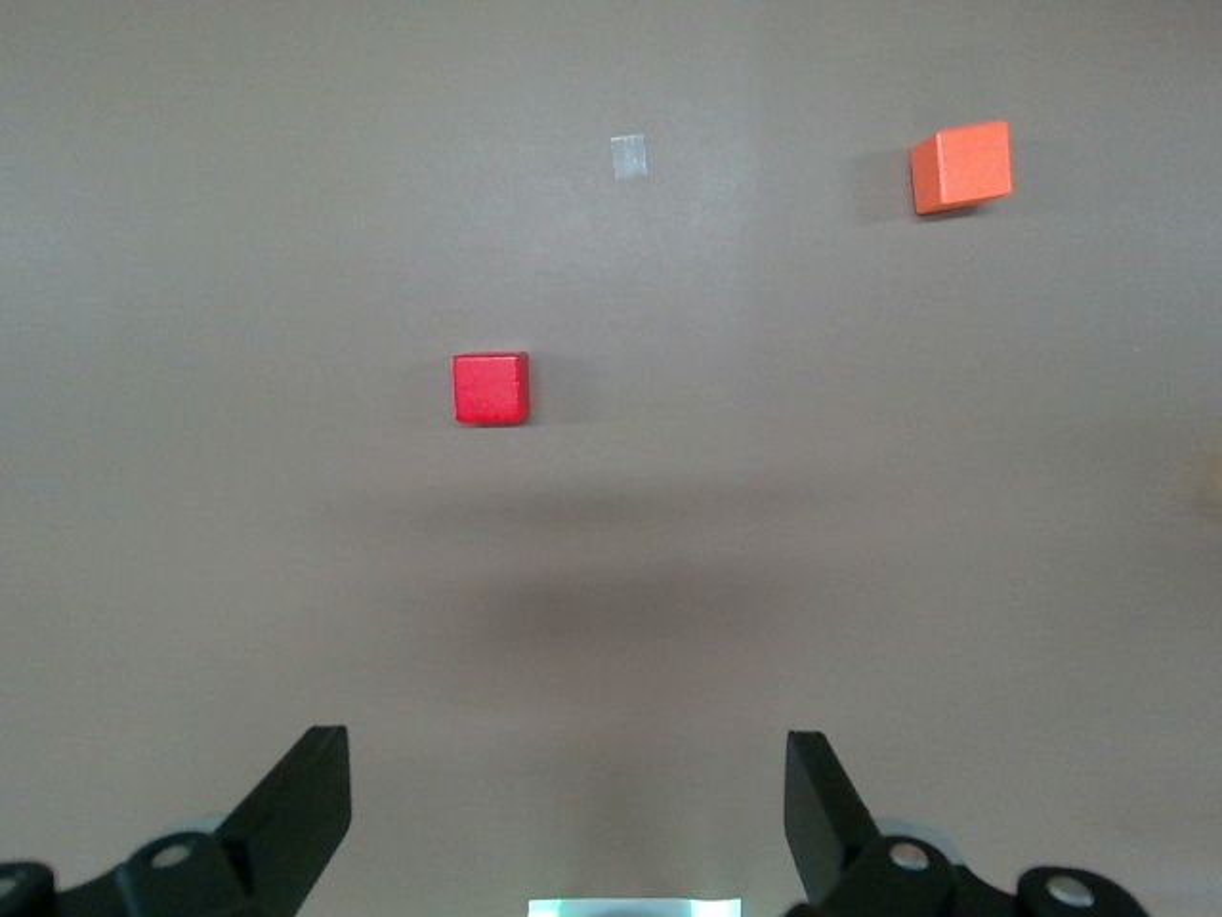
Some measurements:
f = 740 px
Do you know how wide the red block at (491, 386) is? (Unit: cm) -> 5.5 centimeters
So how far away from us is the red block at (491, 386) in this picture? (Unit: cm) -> 53.7 centimeters
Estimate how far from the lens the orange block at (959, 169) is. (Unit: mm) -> 508 millimeters
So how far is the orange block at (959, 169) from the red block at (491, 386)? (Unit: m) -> 0.360 meters
